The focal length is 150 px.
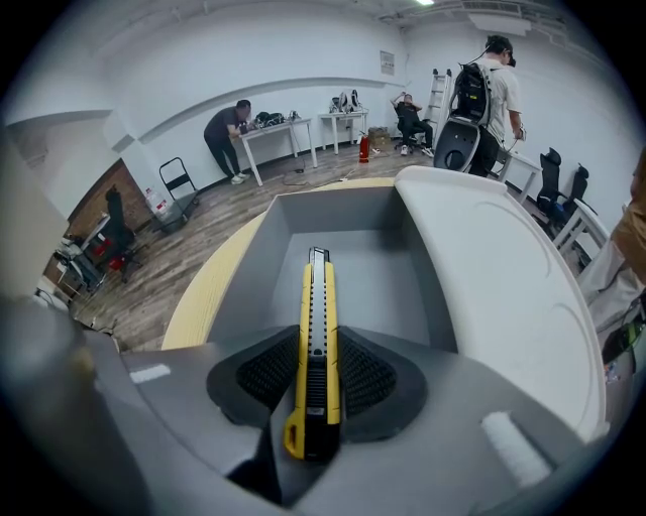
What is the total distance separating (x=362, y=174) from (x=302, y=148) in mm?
1486

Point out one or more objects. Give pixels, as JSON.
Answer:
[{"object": "open grey box", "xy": [253, 272]}, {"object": "lid", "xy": [494, 293]}]

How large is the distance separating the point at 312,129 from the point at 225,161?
160.6cm

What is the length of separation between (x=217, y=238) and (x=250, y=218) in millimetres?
400

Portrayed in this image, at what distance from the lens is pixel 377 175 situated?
1.71 meters

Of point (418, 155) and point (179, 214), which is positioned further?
point (418, 155)

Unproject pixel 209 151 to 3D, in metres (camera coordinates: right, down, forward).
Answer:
(-1.772, -1.630, 1.869)

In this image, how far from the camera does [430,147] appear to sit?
1999 millimetres

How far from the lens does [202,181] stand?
2124 mm

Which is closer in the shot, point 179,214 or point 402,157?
point 179,214

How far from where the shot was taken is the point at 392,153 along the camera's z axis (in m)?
2.19

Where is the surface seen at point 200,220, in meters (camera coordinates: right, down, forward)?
(-1.550, -0.421, 1.669)

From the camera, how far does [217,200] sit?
6.316 feet

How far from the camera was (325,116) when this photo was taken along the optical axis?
6.641ft

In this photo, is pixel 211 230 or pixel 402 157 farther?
pixel 402 157

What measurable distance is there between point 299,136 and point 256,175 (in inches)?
47.55

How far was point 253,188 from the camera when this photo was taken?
75.46 inches

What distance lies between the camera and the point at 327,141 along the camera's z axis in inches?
101.21
